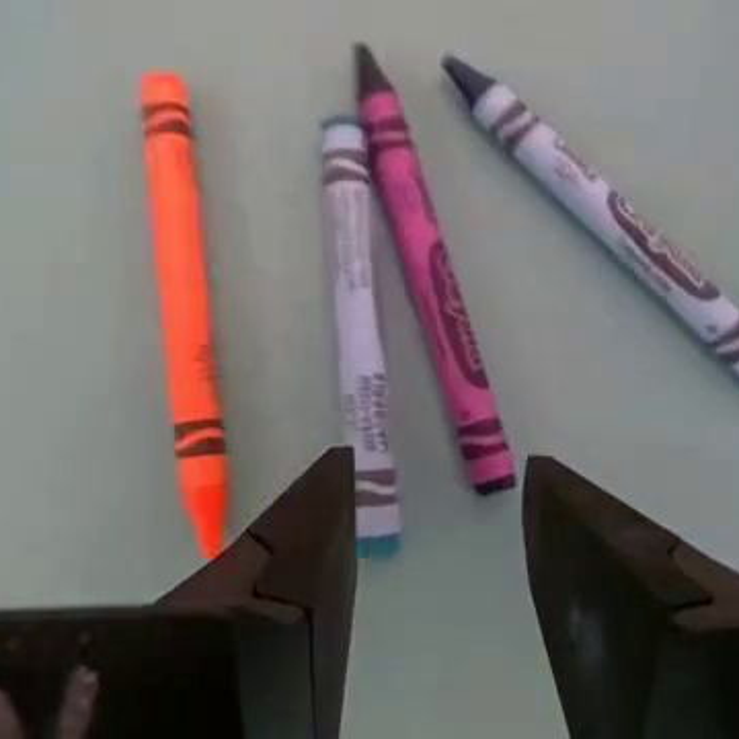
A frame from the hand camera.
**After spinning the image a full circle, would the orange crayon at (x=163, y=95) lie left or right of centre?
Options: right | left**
left

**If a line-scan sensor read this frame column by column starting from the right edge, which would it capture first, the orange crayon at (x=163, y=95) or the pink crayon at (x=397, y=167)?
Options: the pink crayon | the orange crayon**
the pink crayon

